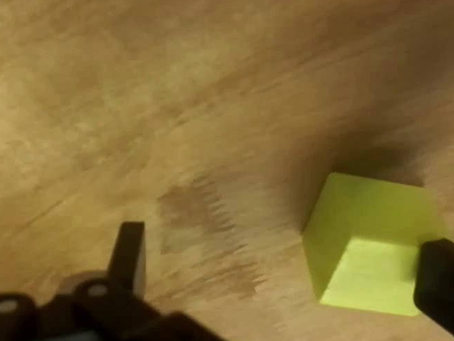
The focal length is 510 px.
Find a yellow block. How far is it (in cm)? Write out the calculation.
Location: (374, 219)
Endpoints: (361, 308), (383, 181)
Size in pixels = √((383 - 361)² + (308 - 181)²) = 129 px
Actual size ≈ 4.1 cm
Depth = focal length × actual size / size in pixels = 510 × 4.1 / 129 = 16.2 cm
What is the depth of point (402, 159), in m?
0.166
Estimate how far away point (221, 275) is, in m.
0.189
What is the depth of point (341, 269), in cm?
15.1
